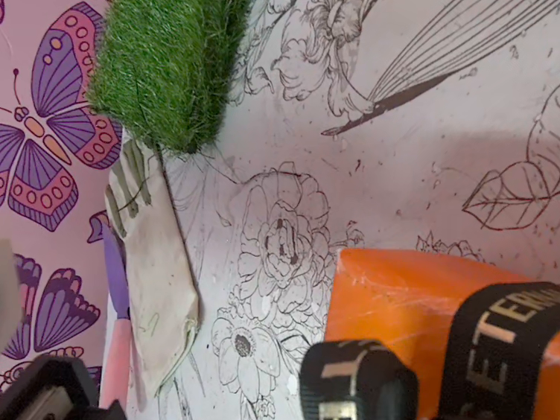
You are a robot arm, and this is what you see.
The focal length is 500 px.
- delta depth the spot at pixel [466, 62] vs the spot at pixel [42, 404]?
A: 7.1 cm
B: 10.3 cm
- A: 7.1 cm
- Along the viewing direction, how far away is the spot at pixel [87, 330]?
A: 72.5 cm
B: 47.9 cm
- A: 72.5 cm
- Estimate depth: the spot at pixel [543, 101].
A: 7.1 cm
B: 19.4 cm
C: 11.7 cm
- B: 19.4 cm
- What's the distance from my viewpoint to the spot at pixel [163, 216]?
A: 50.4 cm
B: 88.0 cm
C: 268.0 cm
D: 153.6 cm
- A: 50.4 cm
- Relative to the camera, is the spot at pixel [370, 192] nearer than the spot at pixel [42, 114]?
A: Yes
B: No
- A: Yes
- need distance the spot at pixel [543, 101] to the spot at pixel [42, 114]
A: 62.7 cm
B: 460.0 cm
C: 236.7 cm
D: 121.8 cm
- A: 62.7 cm
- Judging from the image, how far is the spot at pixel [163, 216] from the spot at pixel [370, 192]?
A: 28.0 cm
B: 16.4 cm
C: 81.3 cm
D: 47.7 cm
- A: 28.0 cm
